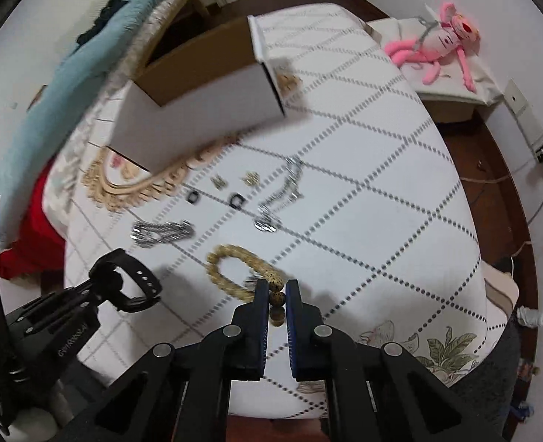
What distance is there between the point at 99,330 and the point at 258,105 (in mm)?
367

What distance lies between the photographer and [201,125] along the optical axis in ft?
0.748

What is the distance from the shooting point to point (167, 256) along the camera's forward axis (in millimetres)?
223

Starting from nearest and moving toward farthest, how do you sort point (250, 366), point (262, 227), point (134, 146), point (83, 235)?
point (250, 366), point (262, 227), point (134, 146), point (83, 235)

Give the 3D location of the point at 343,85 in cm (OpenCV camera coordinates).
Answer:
(8.0, -15.3, 21.4)

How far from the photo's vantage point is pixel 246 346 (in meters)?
0.070

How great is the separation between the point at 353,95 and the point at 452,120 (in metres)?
0.599

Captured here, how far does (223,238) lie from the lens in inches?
8.16

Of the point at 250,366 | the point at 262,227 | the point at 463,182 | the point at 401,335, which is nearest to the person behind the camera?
the point at 250,366

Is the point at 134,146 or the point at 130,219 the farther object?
the point at 130,219

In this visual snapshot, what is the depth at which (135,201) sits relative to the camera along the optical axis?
0.861ft

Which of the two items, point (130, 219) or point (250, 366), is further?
point (130, 219)

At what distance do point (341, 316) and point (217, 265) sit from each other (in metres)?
0.117

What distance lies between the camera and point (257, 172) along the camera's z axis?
0.704 ft

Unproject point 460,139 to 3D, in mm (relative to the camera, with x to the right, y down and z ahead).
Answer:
(641, -286, 535)

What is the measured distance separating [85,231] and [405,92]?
0.507 m

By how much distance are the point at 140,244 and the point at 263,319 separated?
21.9cm

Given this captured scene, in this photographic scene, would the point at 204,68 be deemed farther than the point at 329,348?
Yes

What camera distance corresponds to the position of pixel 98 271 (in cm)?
13.3

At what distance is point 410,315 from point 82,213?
0.500 meters

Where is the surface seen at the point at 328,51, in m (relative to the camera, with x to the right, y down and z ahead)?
(0.075, -0.229, 0.236)

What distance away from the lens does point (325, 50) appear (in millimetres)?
238

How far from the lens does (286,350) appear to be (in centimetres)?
16.4
